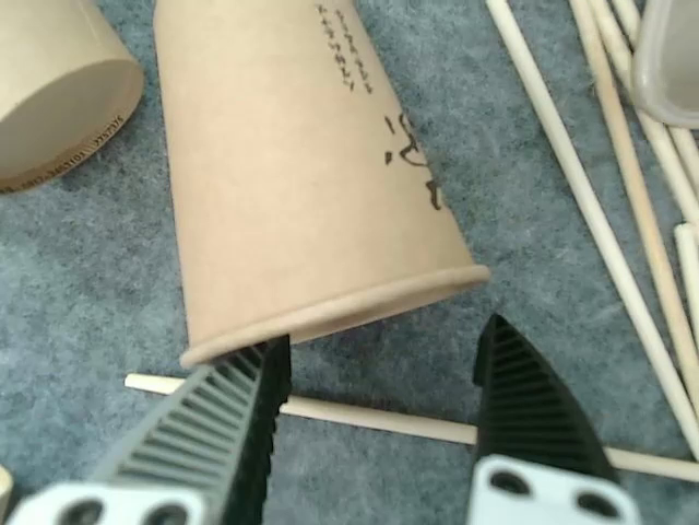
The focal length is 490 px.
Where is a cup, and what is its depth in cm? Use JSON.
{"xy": [296, 175], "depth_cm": 10.0}
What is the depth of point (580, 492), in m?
0.07
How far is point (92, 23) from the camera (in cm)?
12.7
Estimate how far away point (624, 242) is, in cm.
16.9
